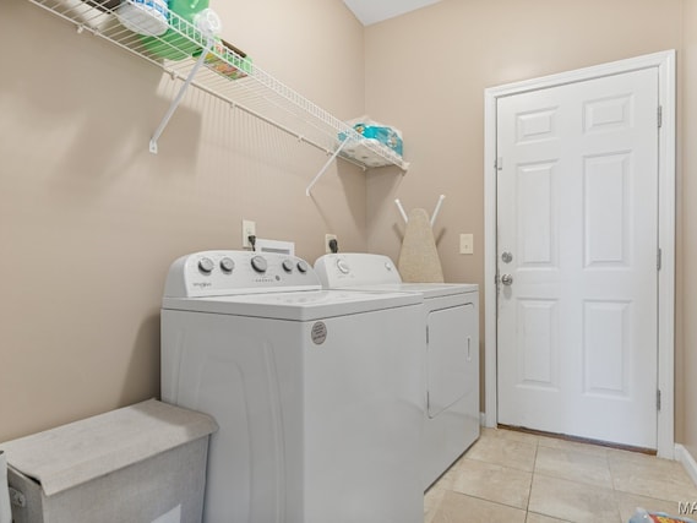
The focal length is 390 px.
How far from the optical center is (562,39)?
2.08 metres

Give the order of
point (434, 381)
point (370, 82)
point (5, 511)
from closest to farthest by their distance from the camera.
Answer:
point (5, 511), point (434, 381), point (370, 82)

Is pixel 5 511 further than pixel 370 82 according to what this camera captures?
No

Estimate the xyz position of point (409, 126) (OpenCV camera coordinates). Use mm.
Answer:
(409, -894, 2541)

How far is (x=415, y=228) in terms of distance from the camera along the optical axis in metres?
2.37

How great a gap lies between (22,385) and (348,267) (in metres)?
1.25

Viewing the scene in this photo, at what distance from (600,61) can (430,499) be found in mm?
2295

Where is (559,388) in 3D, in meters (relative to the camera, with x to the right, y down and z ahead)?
(1.16, 0.70, 2.08)

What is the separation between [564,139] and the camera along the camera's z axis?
6.79 ft

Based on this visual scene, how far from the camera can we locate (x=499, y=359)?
7.33 feet

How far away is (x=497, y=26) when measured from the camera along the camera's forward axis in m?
2.25

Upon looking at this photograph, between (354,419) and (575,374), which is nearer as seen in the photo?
(354,419)

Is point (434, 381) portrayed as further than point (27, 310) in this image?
Yes

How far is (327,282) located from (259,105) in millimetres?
857

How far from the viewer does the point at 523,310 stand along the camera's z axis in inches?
85.7

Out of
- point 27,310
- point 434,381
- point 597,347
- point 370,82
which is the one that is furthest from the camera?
point 370,82

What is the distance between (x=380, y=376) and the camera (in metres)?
1.16

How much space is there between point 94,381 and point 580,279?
2191 millimetres

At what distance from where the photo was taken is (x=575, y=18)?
2.04 metres

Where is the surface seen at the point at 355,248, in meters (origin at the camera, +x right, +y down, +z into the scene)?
(0.05, -0.09, 2.55)

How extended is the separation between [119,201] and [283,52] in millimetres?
1167

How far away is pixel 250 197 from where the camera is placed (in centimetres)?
173

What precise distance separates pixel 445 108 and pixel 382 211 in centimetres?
76
